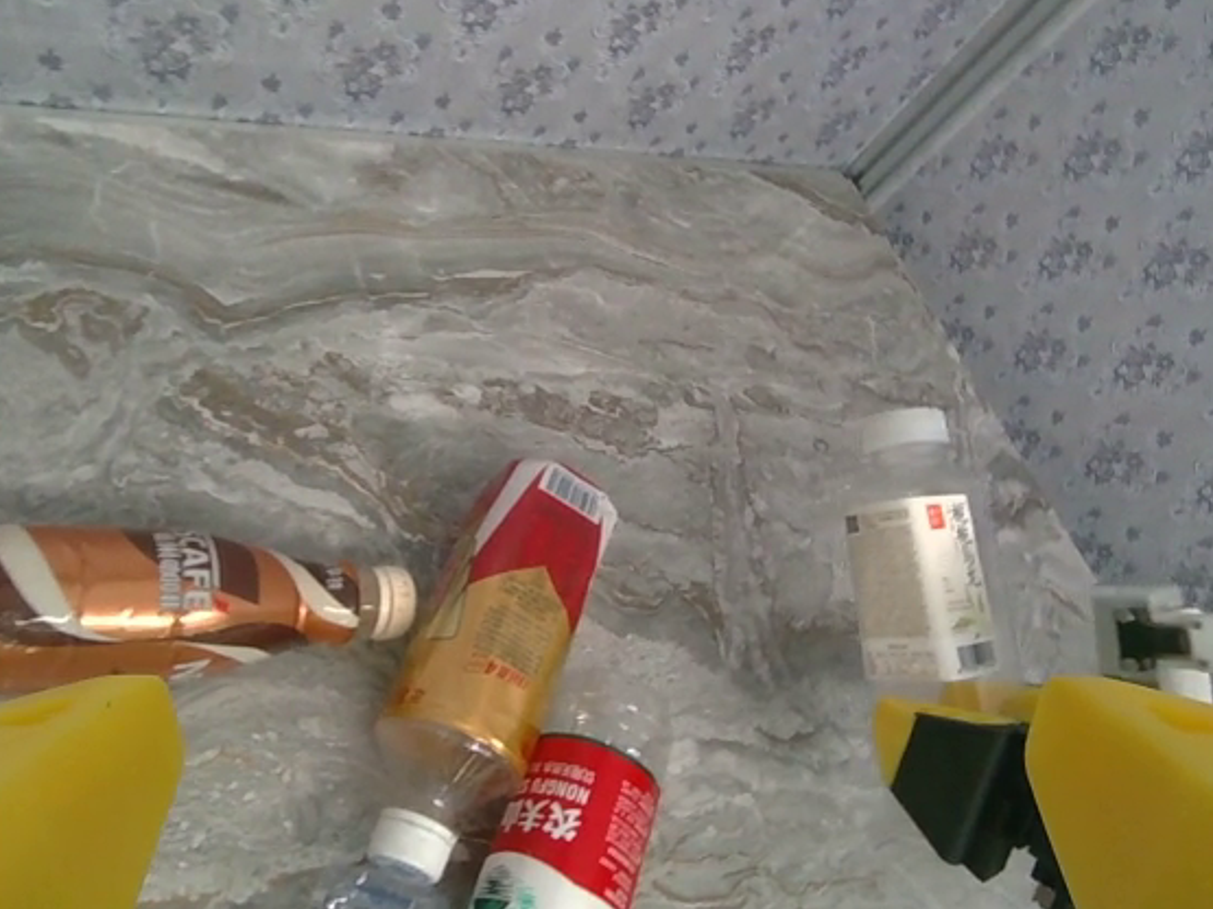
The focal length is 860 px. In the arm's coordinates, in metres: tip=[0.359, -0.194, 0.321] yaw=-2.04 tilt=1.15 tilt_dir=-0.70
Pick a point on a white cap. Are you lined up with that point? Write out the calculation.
White cap: at (407, 837)
Going straight down, the gripper lands: below the picture
Offset right in the picture ~ 0.053 m
Offset up in the picture ~ 0.033 m
Picture right, in the arm's axes = (cos(yaw), sin(yaw)) = (cos(-2.04), sin(-2.04)) = (-0.452, -0.892)
Picture up, in the arm's axes = (-sin(yaw), cos(yaw)) = (0.892, -0.452)
Move = offset right * picture right + offset up * picture up = 0.053 * (-0.452, -0.892) + 0.033 * (0.892, -0.452) = (0.005, -0.062) m
Goal = tip + move = (0.359, -0.194) + (0.005, -0.062) = (0.364, -0.256) m
Length of the move = sqrt(0.005**2 + (-0.062)**2) = 0.062 m
Lined up (within 0.02 m)? 0.062 >= 0.02, so no
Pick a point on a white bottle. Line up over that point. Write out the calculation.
White bottle: at (932, 608)
Going straight down, the gripper lands: below the picture
Offset right in the picture ~ 0.248 m
Offset up in the picture ~ 0.127 m
Picture right, in the arm's axes = (cos(yaw), sin(yaw)) = (cos(-2.04), sin(-2.04)) = (-0.452, -0.892)
Picture up, in the arm's axes = (-sin(yaw), cos(yaw)) = (0.892, -0.452)
Move = offset right * picture right + offset up * picture up = 0.248 * (-0.452, -0.892) + 0.127 * (0.892, -0.452) = (0.001, -0.279) m
Goal = tip + move = (0.359, -0.194) + (0.001, -0.279) = (0.360, -0.473) m
Length of the move = sqrt(0.001**2 + (-0.279)**2) = 0.279 m
Already lined up (within 0.02 m)? 0.279 >= 0.02, so no
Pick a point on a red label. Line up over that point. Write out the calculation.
Red label: at (582, 816)
Going straight down, the gripper lands: below the picture
Offset right in the picture ~ 0.116 m
Offset up in the picture ~ 0.044 m
Picture right, in the arm's axes = (cos(yaw), sin(yaw)) = (cos(-2.04), sin(-2.04)) = (-0.452, -0.892)
Picture up, in the arm's axes = (-sin(yaw), cos(yaw)) = (0.892, -0.452)
Move = offset right * picture right + offset up * picture up = 0.116 * (-0.452, -0.892) + 0.044 * (0.892, -0.452) = (-0.013, -0.123) m
Goal = tip + move = (0.359, -0.194) + (-0.013, -0.123) = (0.346, -0.317) m
Length of the move = sqrt((-0.013)**2 + (-0.123)**2) = 0.124 m
Already lined up (within 0.02 m)? 0.124 >= 0.02, so no
